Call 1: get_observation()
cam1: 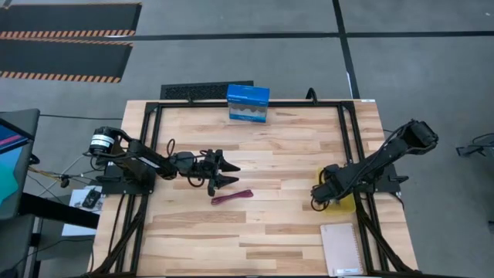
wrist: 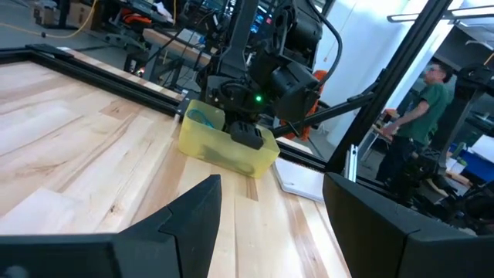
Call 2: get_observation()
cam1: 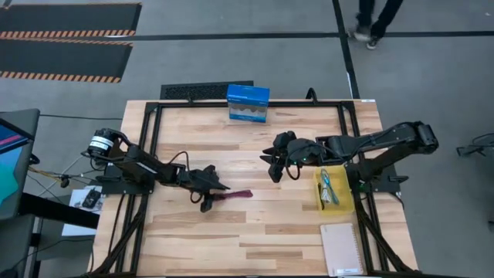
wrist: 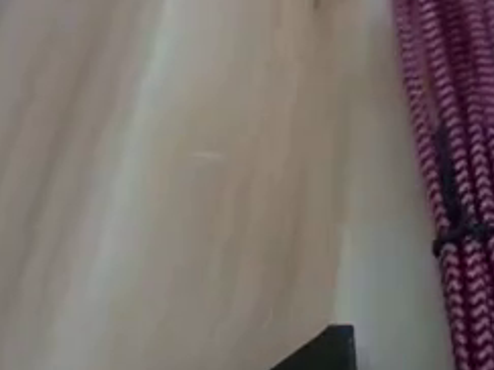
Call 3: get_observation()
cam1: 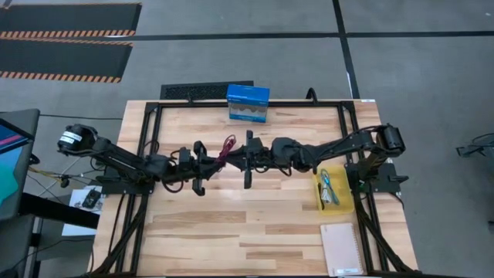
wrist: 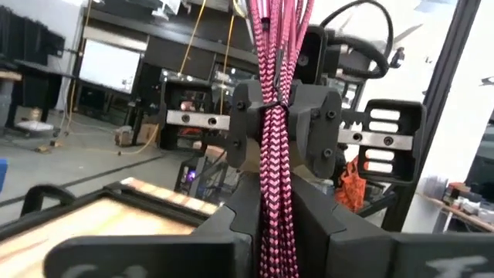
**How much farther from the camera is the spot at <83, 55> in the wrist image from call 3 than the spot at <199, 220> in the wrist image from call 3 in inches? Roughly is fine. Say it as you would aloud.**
One hundred forty-eight inches.

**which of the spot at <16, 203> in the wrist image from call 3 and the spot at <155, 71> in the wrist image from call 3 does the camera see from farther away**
The spot at <155, 71> in the wrist image from call 3.

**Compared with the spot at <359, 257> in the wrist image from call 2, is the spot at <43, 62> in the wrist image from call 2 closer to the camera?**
No.

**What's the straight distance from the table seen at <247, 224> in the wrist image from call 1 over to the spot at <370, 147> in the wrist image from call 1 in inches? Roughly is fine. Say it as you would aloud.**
One hundred fifty-eight inches.

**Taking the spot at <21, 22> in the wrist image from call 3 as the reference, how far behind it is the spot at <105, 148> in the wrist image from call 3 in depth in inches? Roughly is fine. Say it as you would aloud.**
Twenty-nine inches.

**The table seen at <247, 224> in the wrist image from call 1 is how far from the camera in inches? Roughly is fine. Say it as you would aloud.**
Fourteen inches.

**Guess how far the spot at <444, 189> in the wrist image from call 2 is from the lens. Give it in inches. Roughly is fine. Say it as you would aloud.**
Four inches.

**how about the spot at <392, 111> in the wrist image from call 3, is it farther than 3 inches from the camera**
Yes.

